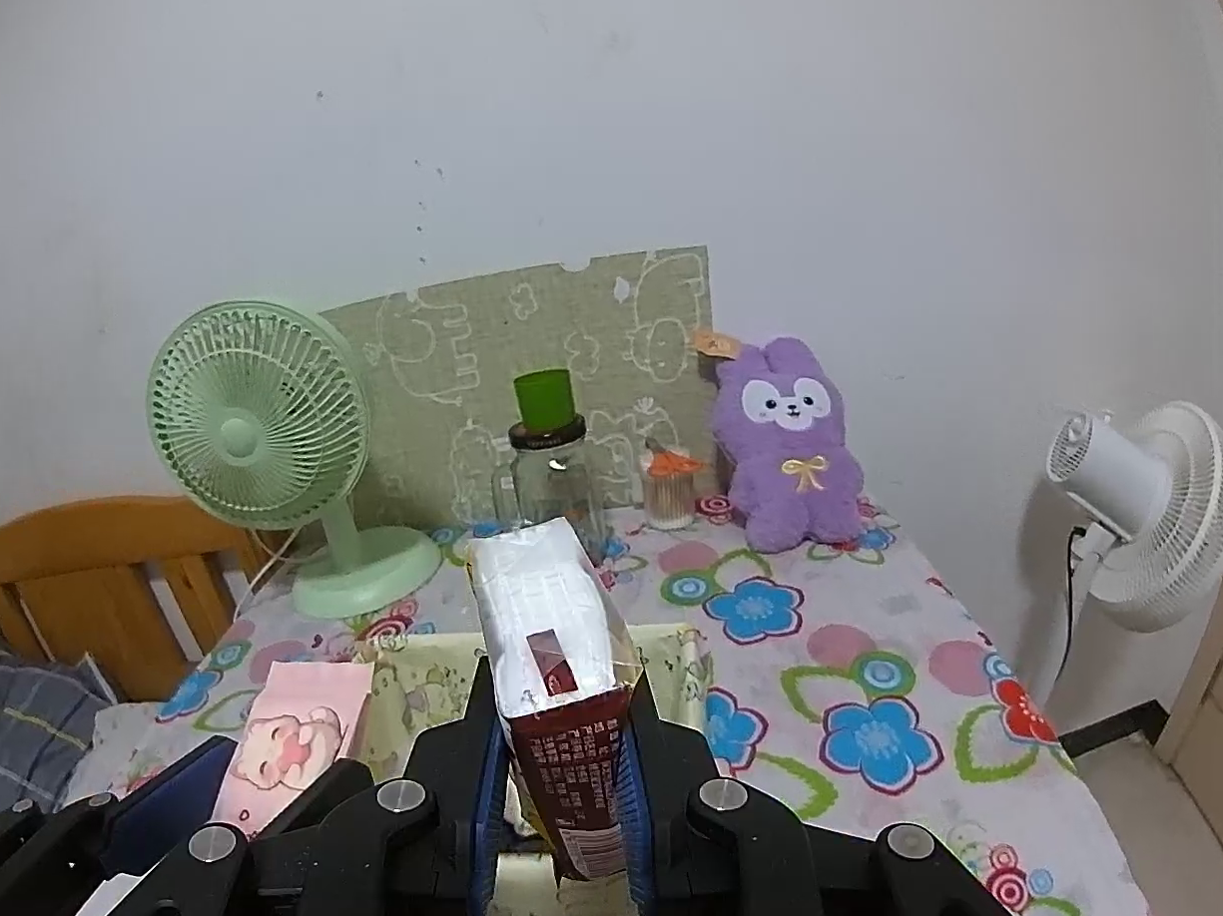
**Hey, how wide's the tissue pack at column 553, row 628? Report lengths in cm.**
2.1

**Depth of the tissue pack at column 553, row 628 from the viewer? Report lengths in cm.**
10.2

